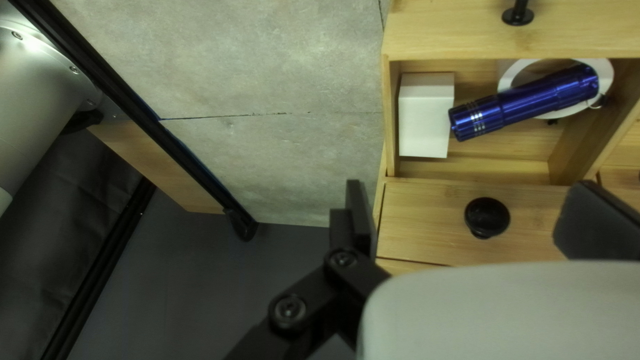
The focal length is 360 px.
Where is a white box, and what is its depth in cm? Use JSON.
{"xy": [425, 96], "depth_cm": 26.7}
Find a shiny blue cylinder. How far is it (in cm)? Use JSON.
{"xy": [565, 88], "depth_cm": 22.4}
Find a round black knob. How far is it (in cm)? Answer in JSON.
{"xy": [487, 218], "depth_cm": 25.4}
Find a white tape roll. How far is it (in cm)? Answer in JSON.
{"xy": [510, 66], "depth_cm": 23.4}
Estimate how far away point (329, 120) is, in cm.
39.7
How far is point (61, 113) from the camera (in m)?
0.390
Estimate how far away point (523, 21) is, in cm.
21.5
